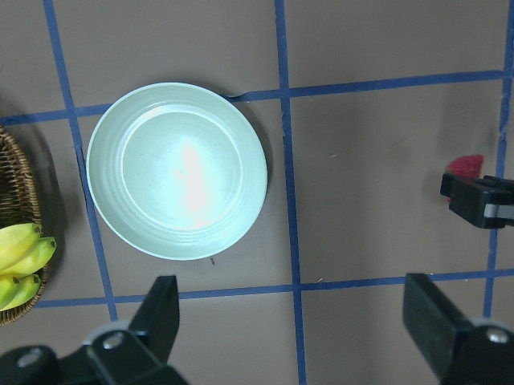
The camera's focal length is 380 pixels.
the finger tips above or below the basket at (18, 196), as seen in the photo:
below
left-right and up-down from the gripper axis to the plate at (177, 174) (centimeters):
left 11 / up 0
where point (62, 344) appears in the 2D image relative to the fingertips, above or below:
below
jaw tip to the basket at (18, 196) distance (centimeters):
40
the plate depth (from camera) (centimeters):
43
